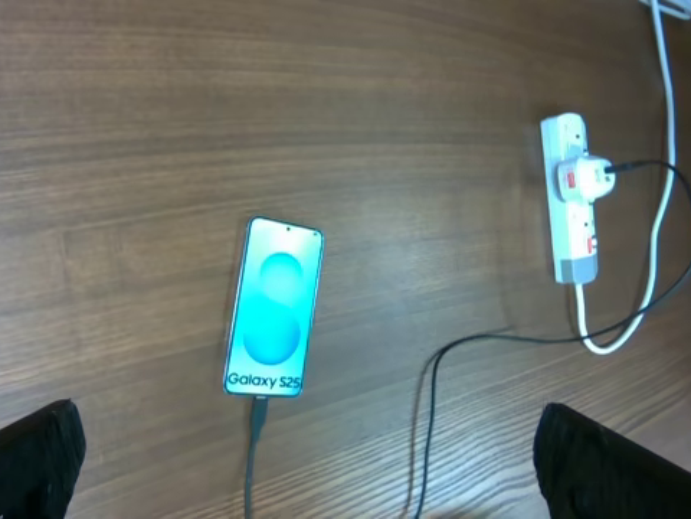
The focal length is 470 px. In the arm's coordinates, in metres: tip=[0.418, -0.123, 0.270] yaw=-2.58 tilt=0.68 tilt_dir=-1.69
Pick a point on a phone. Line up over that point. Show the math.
Phone: at (281, 258)
Where the gripper would land: (141, 322)
Offset right in the image ≈ 0.109 m
Offset up in the image ≈ 0.051 m
Image right, in the arm's axes = (cos(yaw), sin(yaw)) = (cos(-2.58), sin(-2.58)) = (-0.846, -0.533)
Image up, in the arm's axes = (-sin(yaw), cos(yaw)) = (0.533, -0.846)
Move = offset right × image right + offset up × image up = 0.109 × (-0.846, -0.533) + 0.051 × (0.533, -0.846) = (-0.065, -0.101) m
New position = tip + move = (0.418, -0.123) + (-0.065, -0.101) = (0.353, -0.224) m
Distance to move = √((-0.065)² + (-0.101)²) = 0.120 m
Lined up to begin with (within 0.02 m)? 0.120 ≥ 0.02, so no
